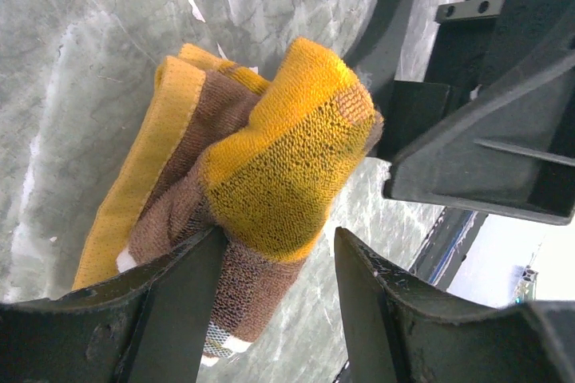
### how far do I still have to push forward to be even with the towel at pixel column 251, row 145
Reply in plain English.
Along the tool axis, the towel at pixel column 251, row 145 sits beyond the tool tip by 0.7 cm.

